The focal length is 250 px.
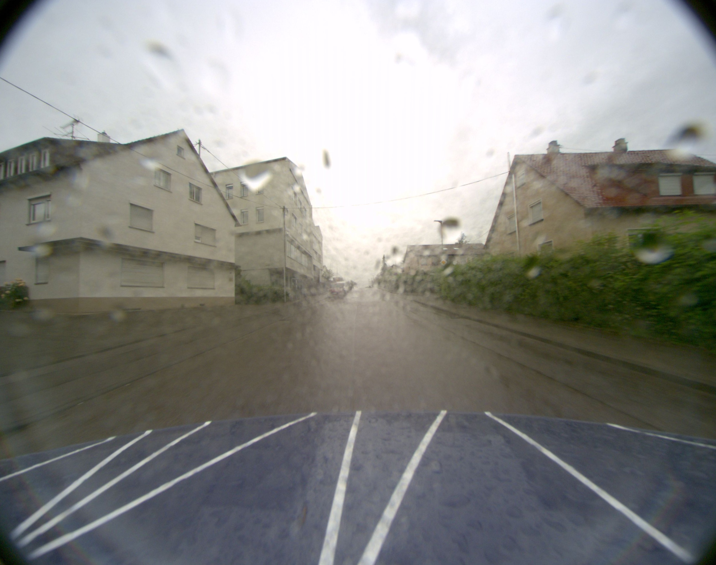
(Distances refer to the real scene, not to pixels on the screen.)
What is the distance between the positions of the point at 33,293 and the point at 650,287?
23227mm

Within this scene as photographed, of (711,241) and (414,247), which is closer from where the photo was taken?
(711,241)

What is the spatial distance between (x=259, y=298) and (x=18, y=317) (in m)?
12.3

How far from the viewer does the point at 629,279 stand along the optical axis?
5836 mm

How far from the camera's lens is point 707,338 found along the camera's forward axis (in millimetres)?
4423

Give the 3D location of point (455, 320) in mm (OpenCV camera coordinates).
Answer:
(4137, 1540, 10877)

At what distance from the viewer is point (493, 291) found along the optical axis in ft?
37.4

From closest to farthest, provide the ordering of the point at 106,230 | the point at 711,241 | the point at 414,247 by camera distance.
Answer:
the point at 711,241
the point at 106,230
the point at 414,247

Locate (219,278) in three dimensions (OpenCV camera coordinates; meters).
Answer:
(-10.64, -0.53, 19.11)

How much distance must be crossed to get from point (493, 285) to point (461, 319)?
2.38 metres

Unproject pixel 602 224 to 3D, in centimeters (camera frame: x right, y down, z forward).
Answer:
(1145, -285, 1185)

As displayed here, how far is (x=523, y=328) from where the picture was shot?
969 cm

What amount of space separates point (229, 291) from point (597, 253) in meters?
21.5

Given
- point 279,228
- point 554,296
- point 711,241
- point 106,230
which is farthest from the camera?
point 279,228

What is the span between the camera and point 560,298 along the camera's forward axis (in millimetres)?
7608

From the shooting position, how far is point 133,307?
532 inches

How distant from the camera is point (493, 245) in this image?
1996cm

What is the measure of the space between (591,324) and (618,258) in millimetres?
1810

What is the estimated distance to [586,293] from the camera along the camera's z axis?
22.1 feet

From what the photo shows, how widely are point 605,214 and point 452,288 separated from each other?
8111 millimetres

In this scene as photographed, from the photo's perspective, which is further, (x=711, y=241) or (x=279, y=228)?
(x=279, y=228)

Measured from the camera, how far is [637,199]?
1212 centimetres

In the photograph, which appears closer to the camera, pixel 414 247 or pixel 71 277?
pixel 71 277
